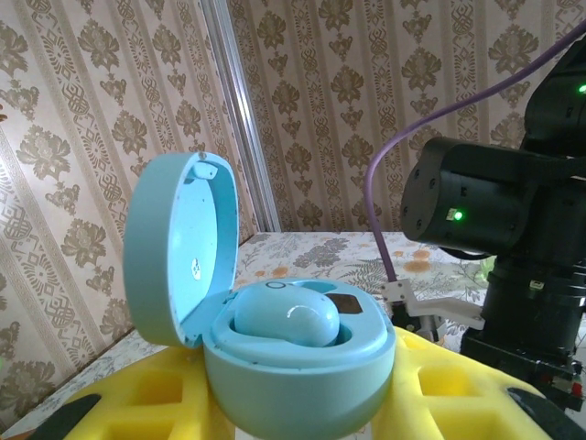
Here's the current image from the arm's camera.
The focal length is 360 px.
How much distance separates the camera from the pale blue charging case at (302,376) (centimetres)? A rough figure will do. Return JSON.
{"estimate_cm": 6}
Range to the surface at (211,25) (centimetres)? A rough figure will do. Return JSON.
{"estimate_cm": 75}
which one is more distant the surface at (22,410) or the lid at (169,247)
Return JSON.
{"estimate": "surface at (22,410)"}
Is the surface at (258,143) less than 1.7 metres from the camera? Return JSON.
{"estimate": true}
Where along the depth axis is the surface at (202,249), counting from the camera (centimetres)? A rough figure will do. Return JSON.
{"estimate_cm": 10}
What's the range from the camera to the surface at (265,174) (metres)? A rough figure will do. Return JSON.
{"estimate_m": 0.86}
